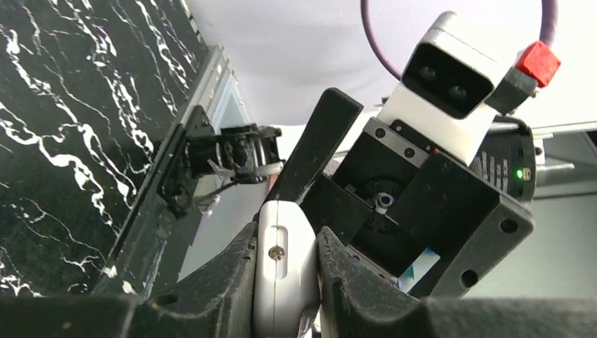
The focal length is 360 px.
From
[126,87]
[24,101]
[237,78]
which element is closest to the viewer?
[24,101]

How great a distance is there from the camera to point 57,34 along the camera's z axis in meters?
0.356

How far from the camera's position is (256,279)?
105mm

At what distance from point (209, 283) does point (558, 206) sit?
11.837ft

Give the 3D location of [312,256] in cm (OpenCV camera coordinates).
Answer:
(0.4, 2.8, 11.3)

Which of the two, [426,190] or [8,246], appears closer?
[426,190]

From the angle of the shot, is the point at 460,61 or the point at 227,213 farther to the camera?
the point at 227,213

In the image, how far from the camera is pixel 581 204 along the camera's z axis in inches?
114.16

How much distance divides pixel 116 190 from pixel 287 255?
36.4 centimetres

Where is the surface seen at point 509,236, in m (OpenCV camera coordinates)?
(0.105, 0.034, 0.178)

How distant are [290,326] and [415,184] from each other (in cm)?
12.8

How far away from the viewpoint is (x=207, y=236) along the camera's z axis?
60.8 centimetres

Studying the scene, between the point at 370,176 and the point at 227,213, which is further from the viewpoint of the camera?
the point at 227,213

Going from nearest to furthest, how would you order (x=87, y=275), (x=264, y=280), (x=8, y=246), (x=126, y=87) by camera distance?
(x=264, y=280)
(x=8, y=246)
(x=87, y=275)
(x=126, y=87)

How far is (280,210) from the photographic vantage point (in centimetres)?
12.3

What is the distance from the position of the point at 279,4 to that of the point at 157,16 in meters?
0.231

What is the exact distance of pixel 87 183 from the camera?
371 mm

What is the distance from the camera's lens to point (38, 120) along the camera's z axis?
32.5cm

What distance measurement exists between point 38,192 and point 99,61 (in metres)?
0.171

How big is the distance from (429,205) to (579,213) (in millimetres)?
3438

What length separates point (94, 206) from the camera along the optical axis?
375 mm

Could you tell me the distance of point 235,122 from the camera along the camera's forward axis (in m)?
0.779

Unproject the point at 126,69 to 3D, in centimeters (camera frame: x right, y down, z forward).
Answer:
(-21.7, -12.5, 45.4)
